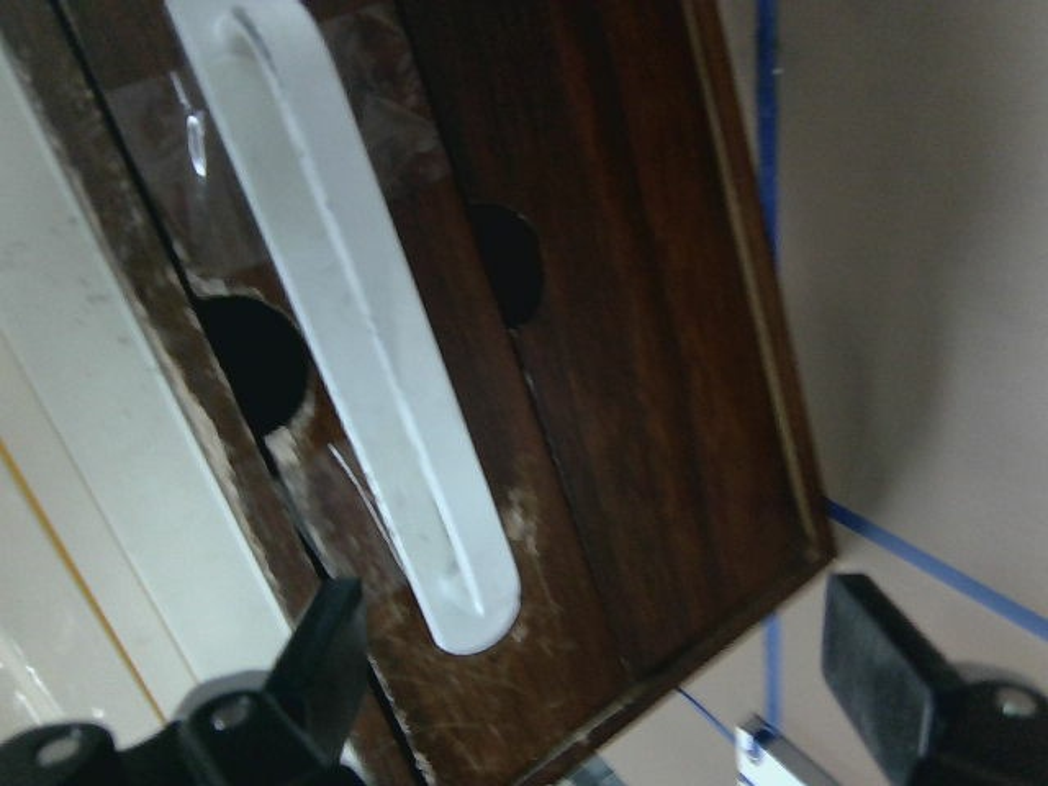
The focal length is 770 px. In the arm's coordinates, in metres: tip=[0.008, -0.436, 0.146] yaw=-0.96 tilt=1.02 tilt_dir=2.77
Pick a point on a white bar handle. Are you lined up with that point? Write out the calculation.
White bar handle: at (256, 53)
Spot straight below the gripper: (998, 318)
Error right in the image ~ -0.105 m
Error up in the image ~ 0.082 m
Image right, in the arm's axes = (cos(yaw), sin(yaw)) = (cos(-0.96), sin(-0.96)) = (0.574, -0.819)
Image up, in the arm's axes = (-sin(yaw), cos(yaw)) = (0.819, 0.574)
Move = error right * image right + error up * image up = -0.105 * (0.574, -0.819) + 0.082 * (0.819, 0.574) = (0.007, 0.133) m
Target = tip + move = (0.008, -0.436) + (0.007, 0.133) = (0.015, -0.303) m
Distance to move = sqrt(0.007**2 + 0.133**2) = 0.133 m
Lined up (within 0.02 m)? 0.133 >= 0.02, so no
